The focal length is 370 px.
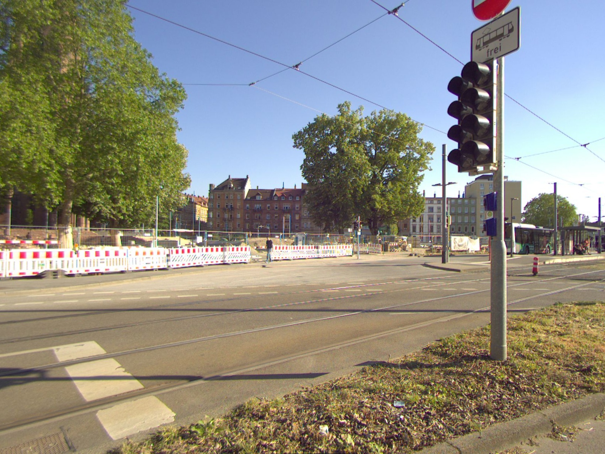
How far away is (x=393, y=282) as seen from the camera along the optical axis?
12.3 meters

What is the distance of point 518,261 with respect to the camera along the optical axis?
77.8 ft

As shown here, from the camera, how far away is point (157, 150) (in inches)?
1154

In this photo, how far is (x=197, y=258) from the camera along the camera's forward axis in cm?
2113

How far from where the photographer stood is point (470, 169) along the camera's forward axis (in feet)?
14.1

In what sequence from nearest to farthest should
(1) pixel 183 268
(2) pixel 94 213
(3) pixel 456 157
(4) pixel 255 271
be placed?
(3) pixel 456 157, (4) pixel 255 271, (1) pixel 183 268, (2) pixel 94 213

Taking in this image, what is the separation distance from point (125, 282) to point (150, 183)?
20.7m

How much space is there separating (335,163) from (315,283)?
4060 cm

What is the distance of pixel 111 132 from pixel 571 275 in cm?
3166

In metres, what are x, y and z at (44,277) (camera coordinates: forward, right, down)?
(13.92, -9.40, 1.76)

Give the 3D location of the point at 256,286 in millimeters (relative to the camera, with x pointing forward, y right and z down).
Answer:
(11120, -1363, 1692)

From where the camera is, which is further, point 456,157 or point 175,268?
point 175,268

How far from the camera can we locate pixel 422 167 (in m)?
61.4

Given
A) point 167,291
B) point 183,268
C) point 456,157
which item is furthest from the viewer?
point 183,268

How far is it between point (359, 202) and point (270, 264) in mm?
33673

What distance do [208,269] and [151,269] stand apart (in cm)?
260

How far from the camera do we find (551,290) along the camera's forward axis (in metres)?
10.7

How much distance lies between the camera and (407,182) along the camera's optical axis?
56.3 m

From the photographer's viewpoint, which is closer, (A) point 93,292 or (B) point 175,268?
(A) point 93,292

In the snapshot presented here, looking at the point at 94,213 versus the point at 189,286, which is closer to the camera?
the point at 189,286

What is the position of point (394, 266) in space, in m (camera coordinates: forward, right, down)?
(19.37, 4.87, 1.98)

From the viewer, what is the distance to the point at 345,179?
49.5 m

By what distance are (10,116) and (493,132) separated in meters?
28.7
